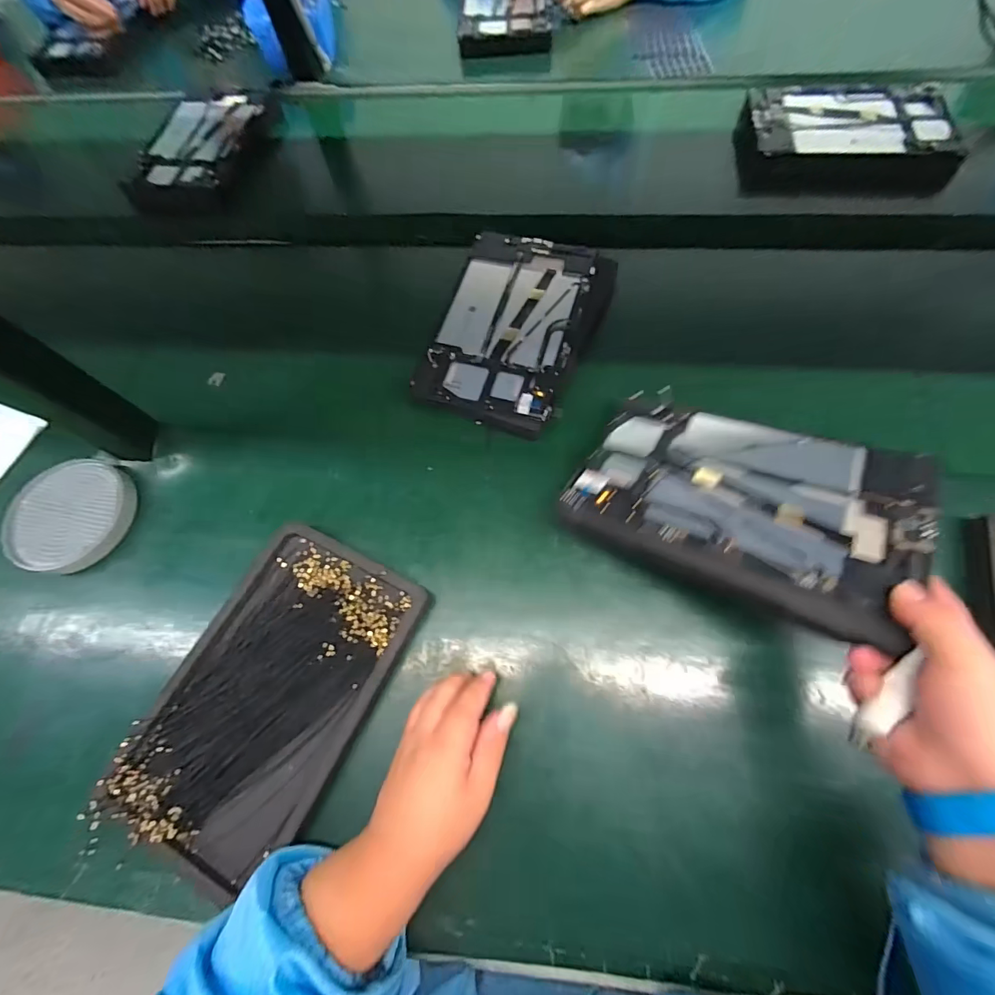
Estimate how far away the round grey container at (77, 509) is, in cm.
42.7
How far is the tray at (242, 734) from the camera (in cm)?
35.3
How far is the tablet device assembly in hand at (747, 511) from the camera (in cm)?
34.8
